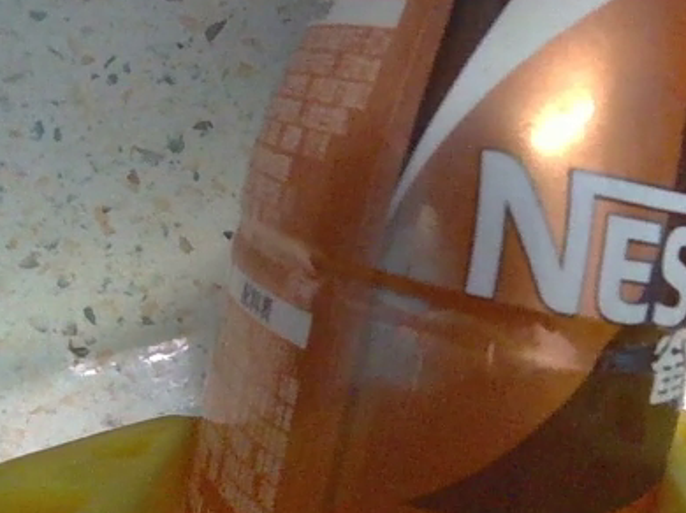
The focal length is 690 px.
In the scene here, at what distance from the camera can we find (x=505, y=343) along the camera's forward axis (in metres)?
0.061

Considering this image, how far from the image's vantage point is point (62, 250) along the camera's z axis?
4.30 inches

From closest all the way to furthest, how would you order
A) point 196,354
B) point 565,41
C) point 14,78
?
point 565,41
point 14,78
point 196,354

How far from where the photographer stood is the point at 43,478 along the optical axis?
75mm

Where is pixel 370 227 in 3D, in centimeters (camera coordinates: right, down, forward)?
(0.3, -0.3, 6.2)

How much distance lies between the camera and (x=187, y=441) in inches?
3.45

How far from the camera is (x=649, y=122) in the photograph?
5.9cm

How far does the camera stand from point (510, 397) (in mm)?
62

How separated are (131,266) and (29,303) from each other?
17 millimetres

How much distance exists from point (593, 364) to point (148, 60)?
0.075 m

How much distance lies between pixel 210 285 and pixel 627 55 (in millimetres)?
77

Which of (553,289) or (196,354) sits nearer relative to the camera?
(553,289)

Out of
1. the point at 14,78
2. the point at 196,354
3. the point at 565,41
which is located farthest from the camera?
the point at 196,354

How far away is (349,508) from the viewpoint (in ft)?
0.217

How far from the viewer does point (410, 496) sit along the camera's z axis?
0.065 m

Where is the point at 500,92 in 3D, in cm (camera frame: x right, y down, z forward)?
(1.4, -1.4, 5.9)

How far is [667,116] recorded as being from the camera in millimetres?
60

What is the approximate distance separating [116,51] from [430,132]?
6.0 cm

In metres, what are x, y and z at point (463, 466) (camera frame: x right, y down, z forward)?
(0.011, 0.019, 0.064)

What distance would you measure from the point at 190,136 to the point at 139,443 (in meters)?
0.046

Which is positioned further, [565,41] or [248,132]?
[248,132]

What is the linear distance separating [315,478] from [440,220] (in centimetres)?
2.8

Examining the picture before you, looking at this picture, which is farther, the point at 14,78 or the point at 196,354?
the point at 196,354
